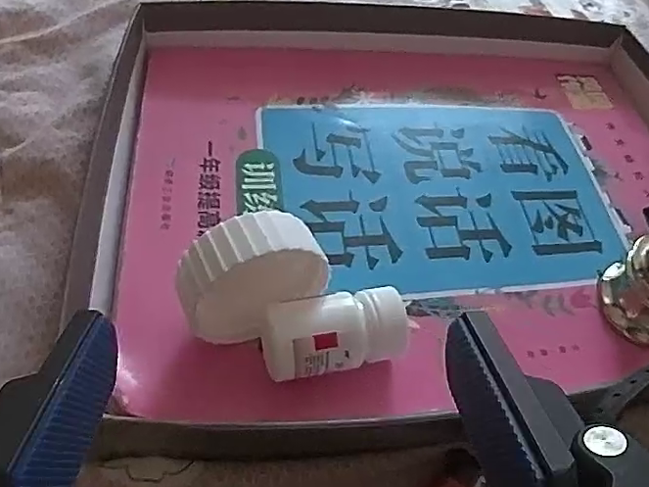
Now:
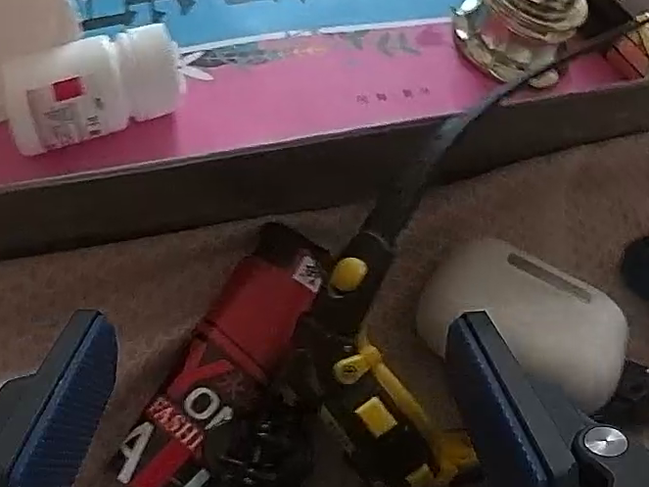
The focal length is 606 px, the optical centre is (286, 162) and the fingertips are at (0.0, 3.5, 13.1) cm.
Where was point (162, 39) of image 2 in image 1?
[400, 307]
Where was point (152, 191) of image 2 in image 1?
[381, 432]
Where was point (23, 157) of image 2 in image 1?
[273, 382]
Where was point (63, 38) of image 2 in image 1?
[318, 292]
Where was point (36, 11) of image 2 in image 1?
[306, 275]
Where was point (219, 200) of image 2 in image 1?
[420, 433]
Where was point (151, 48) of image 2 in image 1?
[391, 313]
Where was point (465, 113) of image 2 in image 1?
[618, 389]
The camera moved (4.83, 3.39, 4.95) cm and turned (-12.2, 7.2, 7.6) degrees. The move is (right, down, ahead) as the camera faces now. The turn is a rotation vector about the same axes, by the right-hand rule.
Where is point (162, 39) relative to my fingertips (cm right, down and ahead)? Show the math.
Match in image 1: (400, 307)
Lens distortion: small
Corrected for the turn = (400, 307) rotated by (12.2, -7.2, -7.6) degrees = (330, 164)
Parallax in x = 330 - 162 = 168 px
Pixels from centre = 330 - 286 = 44 px
Depth = (focal length × move right - pixels from centre × move ahead) / parallax = (606 × 4.83 - 44 × 4.95) / 168 = (2926.98 - 217.8) / 168 = 2709.18 / 168 = 16.1 cm
Right of the camera ≈ -3.4 cm
Down from the camera ≈ -3.4 cm
Offset = (right, down, depth) - fingertips = (-3.4, -3.4, 16.1) - (0.0, 3.5, 13.1) = (-3.4, -6.9, 3.0) cm
Between the fingers? no
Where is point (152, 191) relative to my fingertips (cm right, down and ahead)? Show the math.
Match in image 1: (381, 432)
Lens distortion: too large to triangulate
Estimated depth ≈ 13.5 cm
Right of the camera = (x - centre x) × depth / focal length = (152 - 286) × 13.5 / 606 = -3.0 cm
Down from the camera = (y - centre y) × depth / focal length = (191 - 162) × 13.5 / 606 = 0.6 cm
Offset = (right, down, depth) - fingertips = (-3.0, 0.6, 13.5) - (0.0, 3.5, 13.1) = (-3.0, -2.9, 0.4) cm
Between the fingers? no
